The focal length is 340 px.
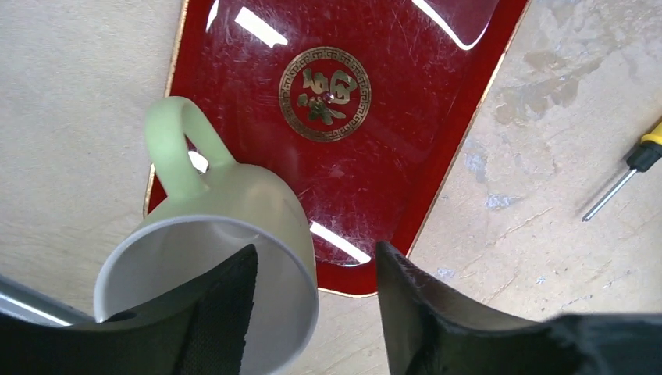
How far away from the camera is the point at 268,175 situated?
7.33 inches

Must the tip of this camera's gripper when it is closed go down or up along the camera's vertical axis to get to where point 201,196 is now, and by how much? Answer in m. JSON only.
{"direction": "up", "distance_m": 0.023}

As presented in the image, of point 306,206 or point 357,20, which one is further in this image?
point 306,206

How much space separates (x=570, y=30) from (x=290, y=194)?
199 millimetres

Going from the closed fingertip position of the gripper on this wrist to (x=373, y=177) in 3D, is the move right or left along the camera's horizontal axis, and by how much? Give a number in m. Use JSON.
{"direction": "right", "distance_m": 0.033}

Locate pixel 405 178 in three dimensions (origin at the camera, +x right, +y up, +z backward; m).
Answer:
(0.047, 0.008, -0.226)

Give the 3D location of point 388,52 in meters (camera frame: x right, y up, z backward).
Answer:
(0.031, 0.081, -0.197)

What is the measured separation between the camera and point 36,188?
0.674ft

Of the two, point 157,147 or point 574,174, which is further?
point 574,174

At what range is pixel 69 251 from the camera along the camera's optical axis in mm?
222

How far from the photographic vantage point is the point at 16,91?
186 mm

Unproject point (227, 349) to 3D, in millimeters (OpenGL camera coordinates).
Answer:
(-33, -48, -101)

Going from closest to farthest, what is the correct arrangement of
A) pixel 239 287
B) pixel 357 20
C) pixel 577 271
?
1. pixel 239 287
2. pixel 357 20
3. pixel 577 271

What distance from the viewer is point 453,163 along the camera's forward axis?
0.21 m

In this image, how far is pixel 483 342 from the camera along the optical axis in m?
0.05

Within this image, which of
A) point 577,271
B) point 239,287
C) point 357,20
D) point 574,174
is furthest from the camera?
point 577,271

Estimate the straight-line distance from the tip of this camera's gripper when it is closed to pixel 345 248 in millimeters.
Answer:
95

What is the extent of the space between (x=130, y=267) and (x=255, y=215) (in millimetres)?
62

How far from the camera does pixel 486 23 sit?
0.642 feet

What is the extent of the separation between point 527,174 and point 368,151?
0.12 metres

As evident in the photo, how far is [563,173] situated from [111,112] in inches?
11.85

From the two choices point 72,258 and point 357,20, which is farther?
point 72,258

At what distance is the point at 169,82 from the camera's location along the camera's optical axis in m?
0.19

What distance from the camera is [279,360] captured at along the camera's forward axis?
0.491ft

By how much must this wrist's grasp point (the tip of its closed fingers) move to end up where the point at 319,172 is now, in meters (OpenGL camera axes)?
(-0.003, 0.037, -0.070)

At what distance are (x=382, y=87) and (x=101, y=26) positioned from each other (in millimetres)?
159

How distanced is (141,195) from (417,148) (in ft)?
0.59
